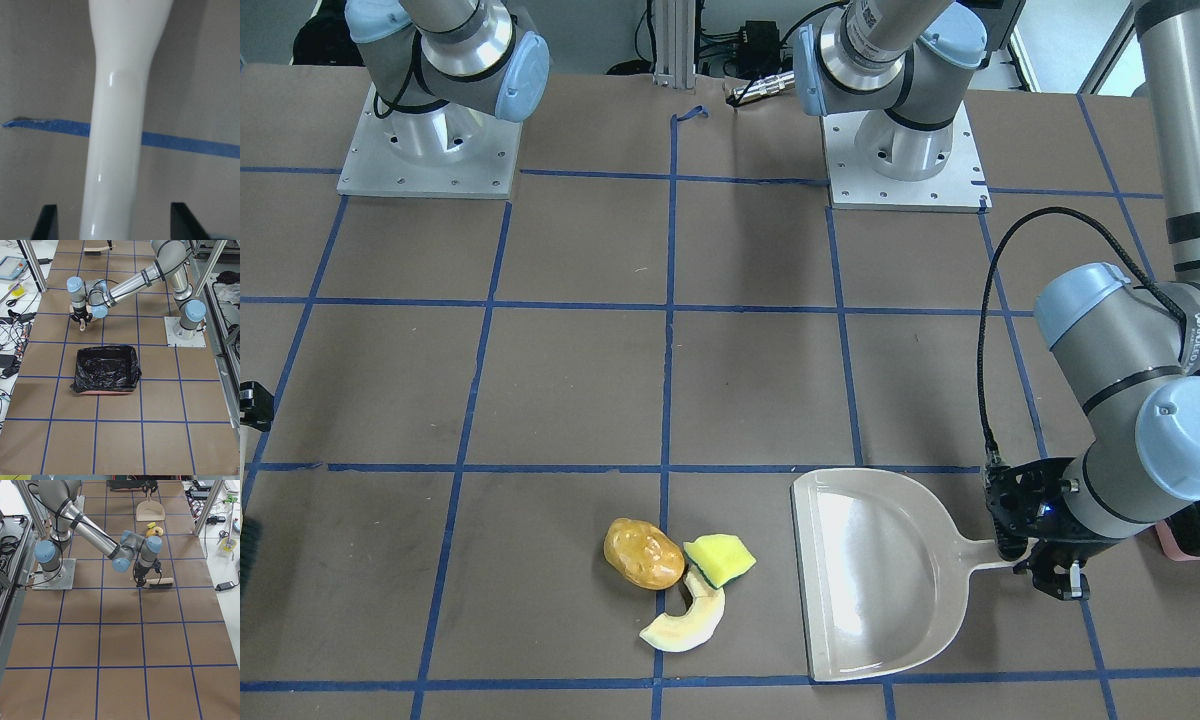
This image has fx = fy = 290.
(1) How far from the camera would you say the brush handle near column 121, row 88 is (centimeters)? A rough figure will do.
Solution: around 13 centimetres
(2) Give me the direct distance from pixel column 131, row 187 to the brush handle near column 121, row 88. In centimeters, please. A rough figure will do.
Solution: around 5 centimetres
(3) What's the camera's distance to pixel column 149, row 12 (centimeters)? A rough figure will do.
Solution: around 13 centimetres
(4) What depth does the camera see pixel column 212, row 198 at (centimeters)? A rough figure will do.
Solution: around 22 centimetres
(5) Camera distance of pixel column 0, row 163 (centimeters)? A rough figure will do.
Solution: around 20 centimetres
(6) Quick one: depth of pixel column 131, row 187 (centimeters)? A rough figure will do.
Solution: around 15 centimetres
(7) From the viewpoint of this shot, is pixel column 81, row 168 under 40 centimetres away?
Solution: yes
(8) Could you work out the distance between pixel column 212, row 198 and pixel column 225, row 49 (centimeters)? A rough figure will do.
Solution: around 11 centimetres
